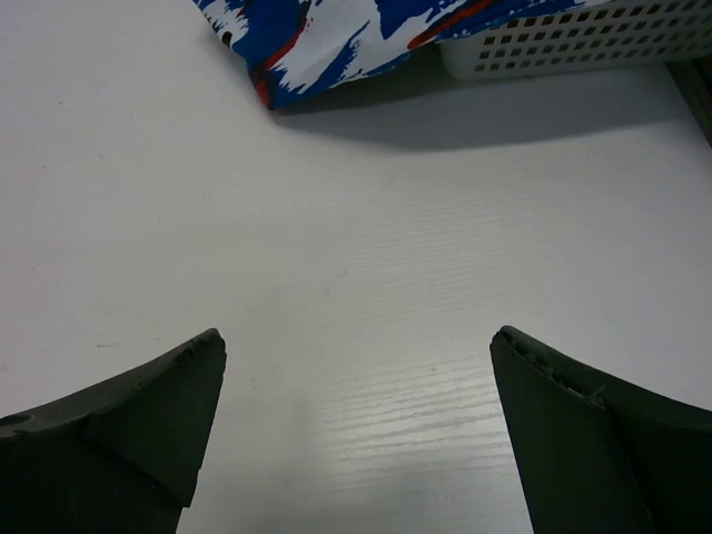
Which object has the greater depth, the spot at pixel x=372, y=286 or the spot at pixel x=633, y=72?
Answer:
The spot at pixel x=633, y=72 is farther.
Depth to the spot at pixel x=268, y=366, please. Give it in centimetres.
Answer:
Depth: 24.7 centimetres.
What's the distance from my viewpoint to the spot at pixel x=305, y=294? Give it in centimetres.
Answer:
That's 26.3 centimetres.
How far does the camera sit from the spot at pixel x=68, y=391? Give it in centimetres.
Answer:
Roughly 24.6 centimetres.
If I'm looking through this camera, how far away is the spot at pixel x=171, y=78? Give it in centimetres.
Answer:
Looks like 34.6 centimetres.
